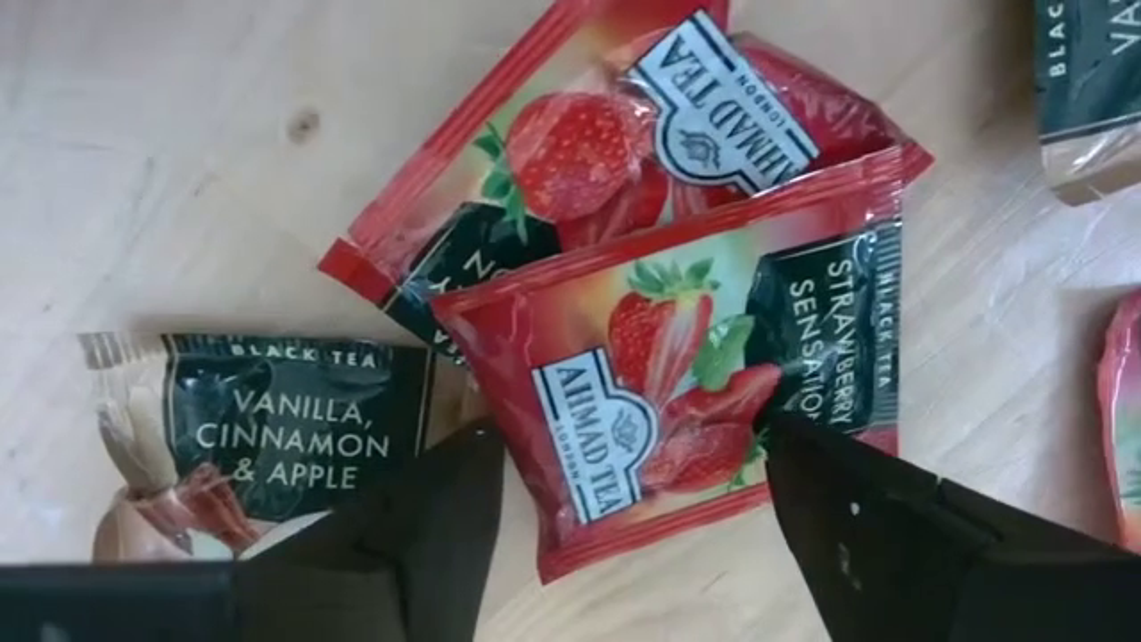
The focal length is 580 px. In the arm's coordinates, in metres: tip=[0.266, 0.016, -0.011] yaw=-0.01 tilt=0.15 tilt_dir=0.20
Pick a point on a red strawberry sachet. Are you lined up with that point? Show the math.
Red strawberry sachet: pixel (687, 386)
Going straight down, the gripper lands at: (628, 427)
Offset right in the picture ~ 0.006 m
Offset up in the picture ~ 0.014 m
Picture right, in the arm's axes = (cos(yaw), sin(yaw)) = (cos(-0.01), sin(-0.01)) = (1.000, -0.010)
Picture up, in the arm's axes = (-sin(yaw), cos(yaw)) = (0.010, 1.000)
Move = offset right * picture right + offset up * picture up = 0.006 * (1.000, -0.010) + 0.014 * (0.010, 1.000) = (0.006, 0.014) m
Target = tip + move = (0.266, 0.016) + (0.006, 0.014) = (0.272, 0.030) m
Length of the move = sqrt(0.006**2 + 0.014**2) = 0.015 m
Lined up (within 0.02 m)? 0.015 < 0.02, so yes
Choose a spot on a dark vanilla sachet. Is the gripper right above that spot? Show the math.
Dark vanilla sachet: pixel (268, 437)
Going straight down, the gripper lands at: (628, 427)
Offset right in the picture ~ -0.061 m
Offset up in the picture ~ 0.008 m
Picture right, in the arm's axes = (cos(yaw), sin(yaw)) = (cos(-0.01), sin(-0.01)) = (1.000, -0.010)
Picture up, in the arm's axes = (-sin(yaw), cos(yaw)) = (0.010, 1.000)
Move = offset right * picture right + offset up * picture up = -0.061 * (1.000, -0.010) + 0.008 * (0.010, 1.000) = (-0.061, 0.009) m
Target = tip + move = (0.266, 0.016) + (-0.061, 0.009) = (0.205, 0.025) m
Length of the move = sqrt((-0.061)**2 + 0.009**2) = 0.062 m
Lined up (within 0.02 m)? 0.062 >= 0.02, so no
